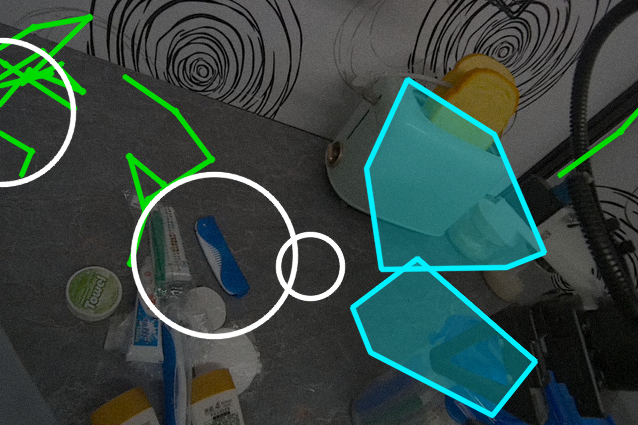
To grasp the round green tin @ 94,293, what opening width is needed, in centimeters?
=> 4.7
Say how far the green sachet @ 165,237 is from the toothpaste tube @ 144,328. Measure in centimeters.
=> 9.0
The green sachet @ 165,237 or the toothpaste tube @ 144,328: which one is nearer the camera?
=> toothpaste tube
